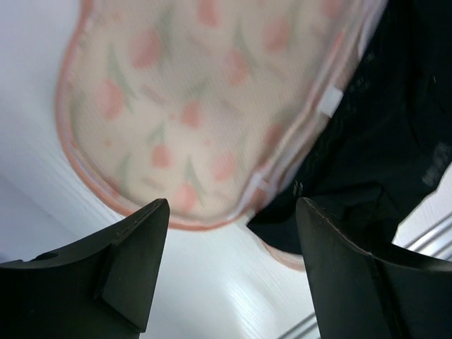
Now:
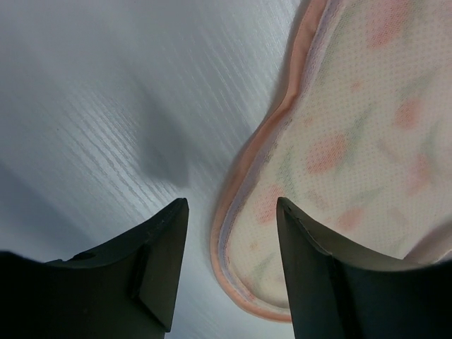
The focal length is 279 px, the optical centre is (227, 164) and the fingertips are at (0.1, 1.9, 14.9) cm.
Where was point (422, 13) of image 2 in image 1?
out of view
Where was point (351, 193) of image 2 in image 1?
[180, 85]
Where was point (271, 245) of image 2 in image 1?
[125, 145]
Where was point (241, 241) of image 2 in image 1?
[93, 136]
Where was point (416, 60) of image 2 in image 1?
out of view
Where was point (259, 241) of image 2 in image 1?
[111, 138]
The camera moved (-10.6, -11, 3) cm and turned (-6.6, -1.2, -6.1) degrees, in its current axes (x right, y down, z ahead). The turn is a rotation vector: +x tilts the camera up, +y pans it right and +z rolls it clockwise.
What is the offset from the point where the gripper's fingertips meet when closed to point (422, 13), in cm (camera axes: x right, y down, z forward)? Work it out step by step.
In image 1: out of view, so can't triangulate
Depth by eye ≈ 14.0 cm
Right of the camera = (x - centre x) · depth / focal length = (422 - 227) · 14.0 / 279 = 9.8 cm
Down from the camera = (y - centre y) · depth / focal length = (13 - 164) · 14.0 / 279 = -7.6 cm
Offset = (right, down, depth) - fingertips = (9.8, -7.6, 14.0) - (0.1, 1.9, 14.9) = (9.7, -9.5, -0.9) cm
If I closed now, would that point be between the fingertips? no
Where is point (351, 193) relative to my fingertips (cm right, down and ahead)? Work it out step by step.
In image 1: (180, 85)
Lens distortion: small
Without the rotation = (180, 85) rotated by (6.6, 1.2, 6.1) degrees = (195, 45)
Parallax in x = 195 - 351 = -156 px
Pixels from centre = 195 - 227 = -32 px
Depth = (focal length · move right - pixels from centre · move ahead) / parallax = (279 · (-10.6) - (-32) · 3) / (-156) = (-2957.4 - (-96)) / (-156) = -2861.4 / (-156) = 18.3 cm
Right of the camera = (x - centre x) · depth / focal length = (351 - 227) · 18.3 / 279 = 8.1 cm
Down from the camera = (y - centre y) · depth / focal length = (193 - 164) · 18.3 / 279 = 1.9 cm
Offset = (right, down, depth) - fingertips = (8.1, 1.9, 18.3) - (0.1, 1.9, 14.9) = (8.0, 0.0, 3.4) cm
If I closed now, would that point be between the fingertips? no
